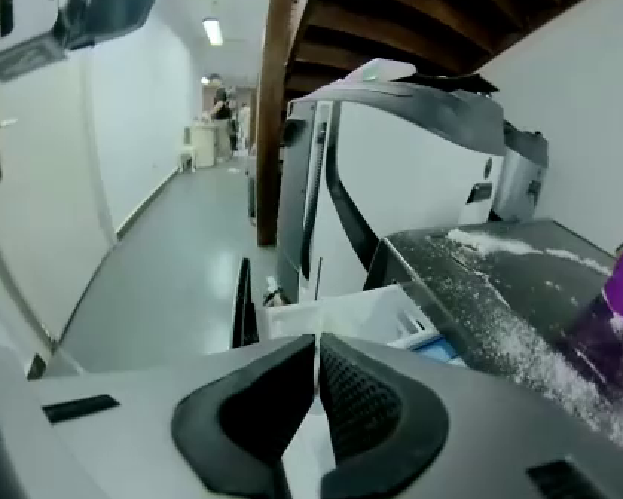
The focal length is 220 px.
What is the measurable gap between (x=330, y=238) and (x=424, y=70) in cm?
167.8

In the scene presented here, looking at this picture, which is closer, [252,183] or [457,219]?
[457,219]

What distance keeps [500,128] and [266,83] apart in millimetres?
1272

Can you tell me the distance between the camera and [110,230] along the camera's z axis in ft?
4.835

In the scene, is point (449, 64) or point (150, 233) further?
point (150, 233)

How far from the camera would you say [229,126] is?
154.91 inches

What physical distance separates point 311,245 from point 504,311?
0.577 meters

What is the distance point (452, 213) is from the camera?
0.453m

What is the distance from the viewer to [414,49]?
0.997 meters

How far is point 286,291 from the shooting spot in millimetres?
1002

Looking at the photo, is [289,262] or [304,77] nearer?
[289,262]

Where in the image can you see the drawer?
[351, 311]

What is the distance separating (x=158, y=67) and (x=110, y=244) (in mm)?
2400

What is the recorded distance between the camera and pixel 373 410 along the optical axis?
0.071m

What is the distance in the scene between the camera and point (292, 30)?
928mm

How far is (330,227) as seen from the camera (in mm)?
607

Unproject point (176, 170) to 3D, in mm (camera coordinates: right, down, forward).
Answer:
(-2205, -1243, 3187)

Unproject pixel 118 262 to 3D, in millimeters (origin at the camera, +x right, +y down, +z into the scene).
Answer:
(-1473, 129, 1427)
